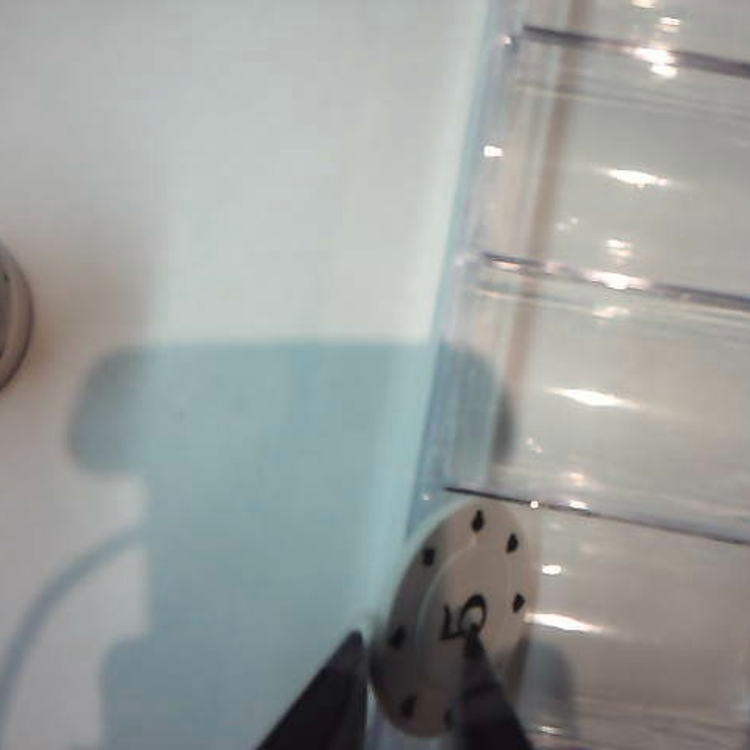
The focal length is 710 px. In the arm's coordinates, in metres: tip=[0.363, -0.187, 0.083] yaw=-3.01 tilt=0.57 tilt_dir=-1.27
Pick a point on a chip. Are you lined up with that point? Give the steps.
Chip: at (452, 635)
Spot straight below the gripper: (422, 641)
Gap right in the image ≈ 0.003 m
Gap up in the image ≈ -0.001 m
Image right, in the arm's axes = (cos(yaw), sin(yaw)) = (cos(-3.01), sin(-3.01)) = (-0.991, -0.131)
Image up, in the arm's axes = (-sin(yaw), cos(yaw)) = (0.131, -0.991)
Move = gap right × image right + gap up × image up = 0.003 × (-0.991, -0.131) + (-0.001) × (0.131, -0.991) = (-0.003, 0.001) m
Goal = tip + move = (0.363, -0.187) + (-0.003, 0.001) = (0.360, -0.186) m
Distance to move = √((-0.003)² + 0.001²) = 0.003 m
Lined up (within 0.02 m)? 0.003 < 0.02, so yes
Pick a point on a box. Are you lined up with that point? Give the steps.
Box: at (669, 391)
Spot straight below the gripper: (422, 641)
Gap right in the image ≈ 0.040 m
Gap up in the image ≈ 0.039 m
Image right, in the arm's axes = (cos(yaw), sin(yaw)) = (cos(-3.01), sin(-3.01)) = (-0.991, -0.131)
Image up, in the arm's axes = (-sin(yaw), cos(yaw)) = (0.131, -0.991)
Move = gap right × image right + gap up × image up = 0.040 × (-0.991, -0.131) + 0.039 × (0.131, -0.991) = (-0.035, -0.044) m
Goal = tip + move = (0.363, -0.187) + (-0.035, -0.044) = (0.328, -0.231) m
Distance to move = √((-0.035)² + (-0.044)²) = 0.056 m
Lined up (within 0.02 m)? 0.056 ≥ 0.02, so no
